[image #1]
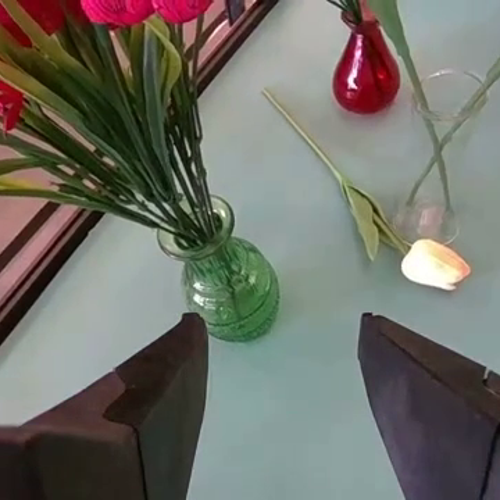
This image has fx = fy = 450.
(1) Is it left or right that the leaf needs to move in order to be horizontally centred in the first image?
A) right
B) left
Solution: B)
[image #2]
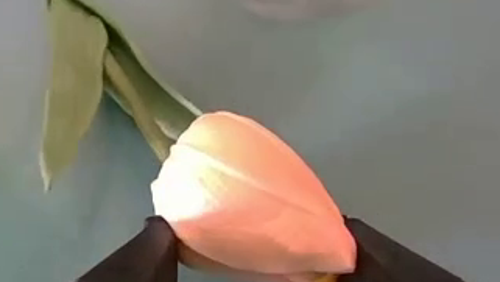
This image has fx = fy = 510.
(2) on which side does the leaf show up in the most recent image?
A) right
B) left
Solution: B)
